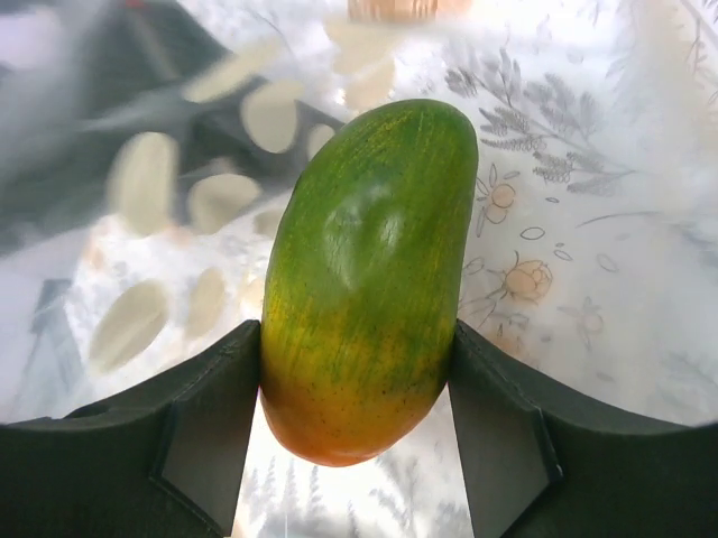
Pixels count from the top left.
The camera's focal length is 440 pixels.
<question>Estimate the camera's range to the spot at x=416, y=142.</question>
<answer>About 115 mm.</answer>
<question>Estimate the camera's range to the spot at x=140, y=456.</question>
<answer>About 65 mm.</answer>
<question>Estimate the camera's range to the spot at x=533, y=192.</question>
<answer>About 184 mm.</answer>
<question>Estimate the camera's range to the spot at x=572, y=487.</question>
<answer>About 61 mm.</answer>
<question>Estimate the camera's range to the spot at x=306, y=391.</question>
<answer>About 117 mm.</answer>
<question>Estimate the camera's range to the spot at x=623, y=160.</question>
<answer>About 163 mm.</answer>
